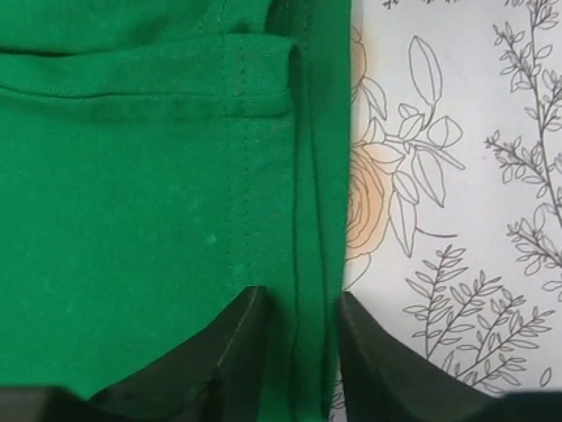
What depth does the camera see the point at (374, 211) at? Use mm. Digits only. 151
how far away is the point at (75, 11) from the camera in this shot
Use mm. Digits only. 154
Quick one: depth of the point at (143, 186)? Use mm. Digits only. 155
At what distance from the camera does the point at (493, 318) appear? Use mm. Digits only. 146
